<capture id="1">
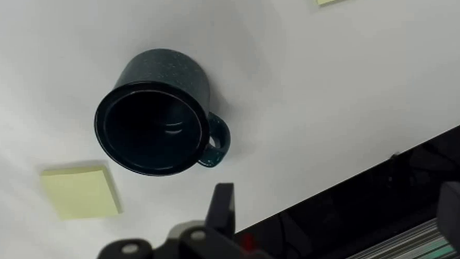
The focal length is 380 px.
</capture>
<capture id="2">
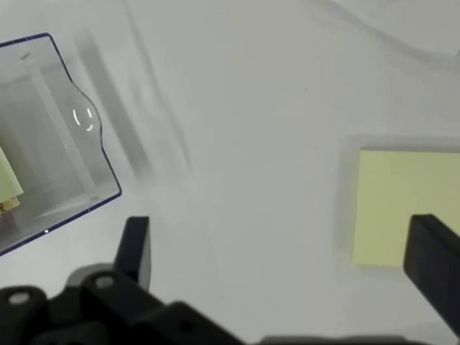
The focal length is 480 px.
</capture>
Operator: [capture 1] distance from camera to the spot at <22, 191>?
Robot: 49.2 cm
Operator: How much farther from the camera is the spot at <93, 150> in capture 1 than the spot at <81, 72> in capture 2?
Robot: 14.2 cm
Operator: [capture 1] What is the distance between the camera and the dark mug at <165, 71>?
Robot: 34.8 cm
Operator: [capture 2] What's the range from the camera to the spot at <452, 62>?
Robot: 30.1 cm
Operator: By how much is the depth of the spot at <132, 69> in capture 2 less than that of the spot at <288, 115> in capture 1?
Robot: 12.4 cm
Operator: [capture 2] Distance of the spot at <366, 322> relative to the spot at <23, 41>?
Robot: 30.4 cm
